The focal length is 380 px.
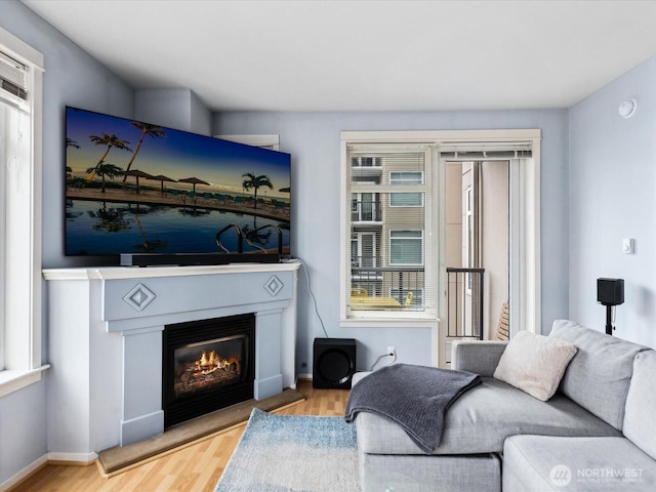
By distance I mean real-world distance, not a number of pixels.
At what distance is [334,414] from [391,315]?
114 cm

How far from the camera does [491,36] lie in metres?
2.31

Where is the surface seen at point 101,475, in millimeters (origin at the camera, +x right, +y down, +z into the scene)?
(-1269, 1286, 2146)

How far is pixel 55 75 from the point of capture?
230cm

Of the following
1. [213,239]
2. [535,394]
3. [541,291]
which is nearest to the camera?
[535,394]

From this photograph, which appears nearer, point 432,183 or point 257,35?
point 257,35

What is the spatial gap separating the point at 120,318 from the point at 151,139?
49.0 inches

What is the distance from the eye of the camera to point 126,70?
2.82m

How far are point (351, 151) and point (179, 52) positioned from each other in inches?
67.1

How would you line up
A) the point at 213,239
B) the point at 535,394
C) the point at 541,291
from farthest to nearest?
1. the point at 541,291
2. the point at 213,239
3. the point at 535,394

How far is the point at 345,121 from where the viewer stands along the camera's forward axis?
12.0ft

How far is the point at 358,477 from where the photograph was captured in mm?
2113

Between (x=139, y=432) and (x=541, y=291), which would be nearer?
(x=139, y=432)

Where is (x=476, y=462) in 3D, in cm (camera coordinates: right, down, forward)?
(68, 100, 177)

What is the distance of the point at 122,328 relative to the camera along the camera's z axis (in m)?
2.36

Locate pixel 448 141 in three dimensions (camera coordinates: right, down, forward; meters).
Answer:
(1.14, -0.98, 3.62)

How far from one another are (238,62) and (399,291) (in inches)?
94.9

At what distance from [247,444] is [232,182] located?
1943mm

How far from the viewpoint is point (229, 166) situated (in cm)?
314

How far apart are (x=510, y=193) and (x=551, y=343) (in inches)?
79.7

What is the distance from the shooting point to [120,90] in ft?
9.71

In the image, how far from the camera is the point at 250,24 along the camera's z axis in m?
2.20

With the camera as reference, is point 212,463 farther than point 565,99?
No
